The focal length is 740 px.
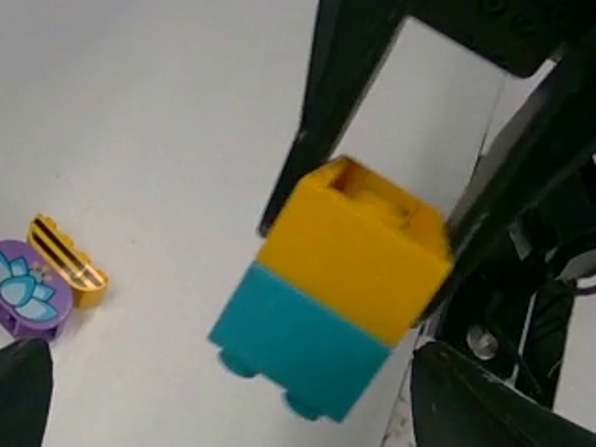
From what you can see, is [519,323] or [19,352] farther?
[519,323]

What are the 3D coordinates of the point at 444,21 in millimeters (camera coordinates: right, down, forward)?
(39, -54, 203)

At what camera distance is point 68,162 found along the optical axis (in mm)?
508

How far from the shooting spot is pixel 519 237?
22.49 inches

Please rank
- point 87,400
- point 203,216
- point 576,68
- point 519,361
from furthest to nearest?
point 519,361 → point 203,216 → point 87,400 → point 576,68

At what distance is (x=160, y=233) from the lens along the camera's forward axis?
512 millimetres

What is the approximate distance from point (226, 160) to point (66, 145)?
0.121 m

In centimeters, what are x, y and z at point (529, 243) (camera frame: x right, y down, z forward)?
(17.4, 1.6, 56.7)

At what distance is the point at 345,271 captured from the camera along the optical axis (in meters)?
0.135

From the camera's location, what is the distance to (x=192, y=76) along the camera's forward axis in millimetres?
592

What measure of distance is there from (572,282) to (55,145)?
0.430 meters

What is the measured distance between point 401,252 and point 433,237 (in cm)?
1.7

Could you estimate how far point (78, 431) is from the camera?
0.424m

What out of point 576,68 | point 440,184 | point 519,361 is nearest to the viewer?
point 576,68

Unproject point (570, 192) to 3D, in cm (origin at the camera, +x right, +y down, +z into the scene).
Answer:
(18.5, -2.0, 51.4)

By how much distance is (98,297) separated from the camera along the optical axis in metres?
0.458

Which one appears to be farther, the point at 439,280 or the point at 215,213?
the point at 215,213

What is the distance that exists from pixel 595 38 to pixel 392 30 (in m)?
0.041

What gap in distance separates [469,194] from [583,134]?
0.106 feet

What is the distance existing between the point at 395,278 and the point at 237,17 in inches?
21.58

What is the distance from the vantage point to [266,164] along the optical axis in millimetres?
582

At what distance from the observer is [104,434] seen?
1.411 ft
